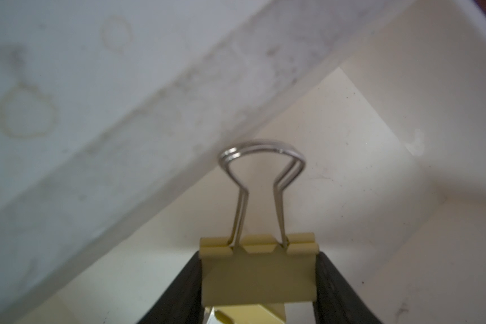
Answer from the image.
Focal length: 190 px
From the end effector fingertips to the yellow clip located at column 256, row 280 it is 9 mm.
